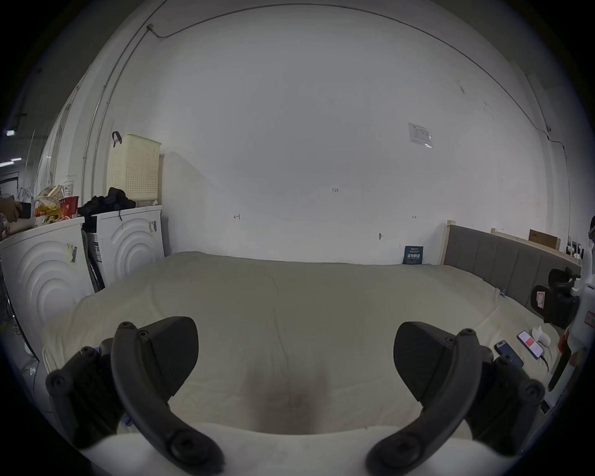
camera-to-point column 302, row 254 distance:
116 cm
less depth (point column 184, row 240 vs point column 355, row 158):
Point column 355, row 158
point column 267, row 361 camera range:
35 cm
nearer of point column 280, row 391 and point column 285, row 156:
Point column 280, row 391
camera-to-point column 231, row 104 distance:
97 cm
